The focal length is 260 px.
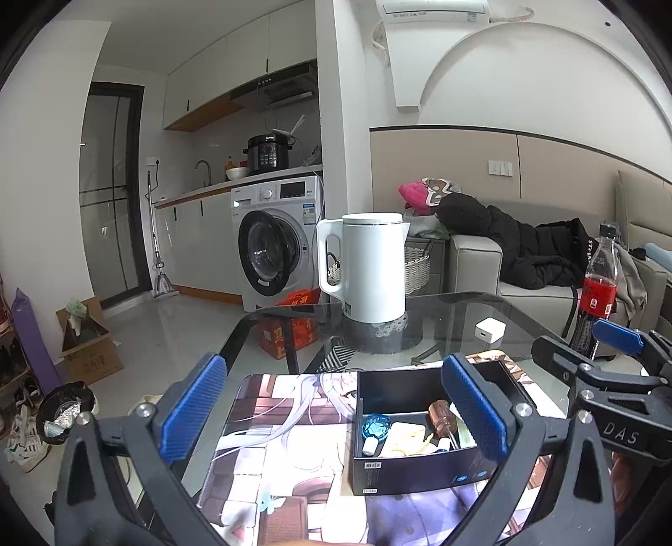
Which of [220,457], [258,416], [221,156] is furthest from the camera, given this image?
[221,156]

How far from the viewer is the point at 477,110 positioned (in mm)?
1257

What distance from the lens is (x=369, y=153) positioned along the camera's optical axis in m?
1.568

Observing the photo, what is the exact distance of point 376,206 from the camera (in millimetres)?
1710

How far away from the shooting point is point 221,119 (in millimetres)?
1980

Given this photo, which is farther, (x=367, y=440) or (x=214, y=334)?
(x=214, y=334)

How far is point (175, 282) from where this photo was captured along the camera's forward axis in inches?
83.59

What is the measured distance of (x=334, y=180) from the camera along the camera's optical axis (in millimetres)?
1230

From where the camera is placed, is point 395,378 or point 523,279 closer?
point 395,378

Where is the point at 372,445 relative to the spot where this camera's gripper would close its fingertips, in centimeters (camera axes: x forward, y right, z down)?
(9.6, 4.0, 13.8)

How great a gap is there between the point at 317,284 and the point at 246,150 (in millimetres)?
980

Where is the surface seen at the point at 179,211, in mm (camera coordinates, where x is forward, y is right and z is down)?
(1839, -1303, -566)

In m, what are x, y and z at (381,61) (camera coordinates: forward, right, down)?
(1.372, 0.350, -1.601)

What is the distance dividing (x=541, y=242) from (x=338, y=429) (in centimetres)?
126.5

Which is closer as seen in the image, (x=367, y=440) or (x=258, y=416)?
(x=367, y=440)

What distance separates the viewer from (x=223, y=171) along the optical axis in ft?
6.937

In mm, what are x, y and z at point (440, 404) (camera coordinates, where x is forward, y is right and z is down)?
(259, 124, 146)

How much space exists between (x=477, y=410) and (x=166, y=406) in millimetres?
103

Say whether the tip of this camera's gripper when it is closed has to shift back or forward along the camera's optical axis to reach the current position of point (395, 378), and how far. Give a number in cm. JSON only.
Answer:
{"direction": "forward", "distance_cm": 13.6}

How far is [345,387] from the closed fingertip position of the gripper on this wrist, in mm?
241

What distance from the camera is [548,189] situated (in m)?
1.191

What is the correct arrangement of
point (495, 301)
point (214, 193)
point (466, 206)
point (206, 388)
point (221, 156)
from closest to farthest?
1. point (206, 388)
2. point (495, 301)
3. point (466, 206)
4. point (214, 193)
5. point (221, 156)

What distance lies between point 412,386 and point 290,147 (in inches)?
66.01

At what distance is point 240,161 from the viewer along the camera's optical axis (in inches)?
79.46

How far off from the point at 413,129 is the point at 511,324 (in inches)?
58.55

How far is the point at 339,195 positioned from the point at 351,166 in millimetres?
188

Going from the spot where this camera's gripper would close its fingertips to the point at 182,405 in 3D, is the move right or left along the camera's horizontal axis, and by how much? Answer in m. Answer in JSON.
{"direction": "left", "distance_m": 0.049}
